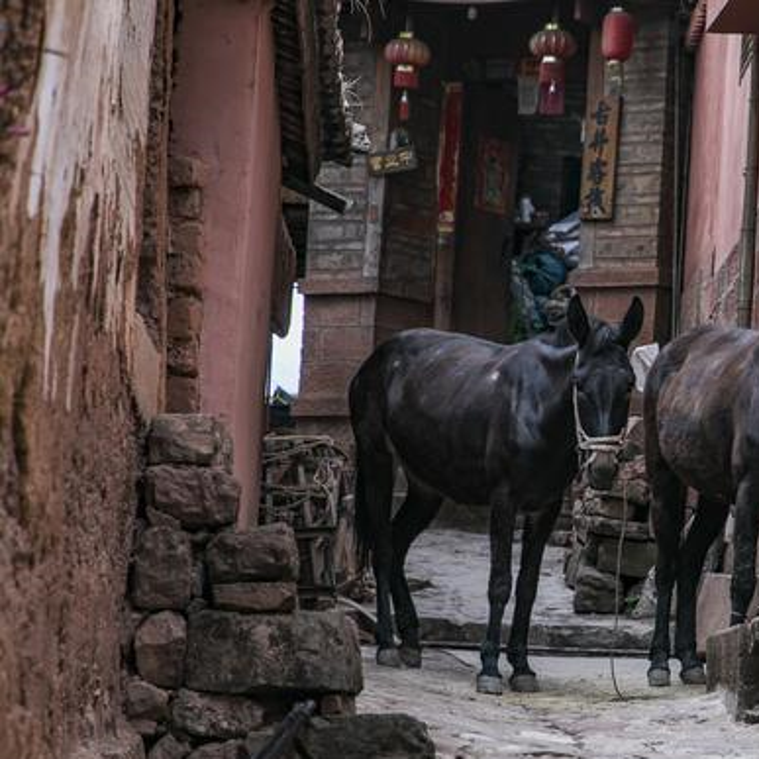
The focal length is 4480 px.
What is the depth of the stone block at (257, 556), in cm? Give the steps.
Endpoints: (205, 553), (298, 552)
Real span ≈ 31.7 cm
Span in pixels = √((298 - 205)² + (553 - 552)²) = 93 px
Distance from the camera = focal length · real span / span in pixels = 4480 · 31.7 / 93 = 1527.1 cm
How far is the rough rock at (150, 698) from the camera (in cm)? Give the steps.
Endpoints: (124, 698), (170, 698)
Real span ≈ 15.2 cm
Span in pixels = 170 - 124 = 46 px
Distance from the camera = focal length · real span / span in pixels = 4480 · 15.2 / 46 = 1480.3 cm
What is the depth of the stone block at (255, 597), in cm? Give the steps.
Endpoints: (212, 597), (298, 597)
Real span ≈ 29.4 cm
Span in pixels = 298 - 212 = 86 px
Distance from the camera = focal length · real span / span in pixels = 4480 · 29.4 / 86 = 1531.5 cm
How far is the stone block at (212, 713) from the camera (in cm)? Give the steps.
Endpoints: (171, 708), (263, 722)
Real span ≈ 31.4 cm
Span in pixels = √((263 - 171)² + (722 - 708)²) = 93 px
Distance from the camera = focal length · real span / span in pixels = 4480 · 31.4 / 93 = 1512.6 cm
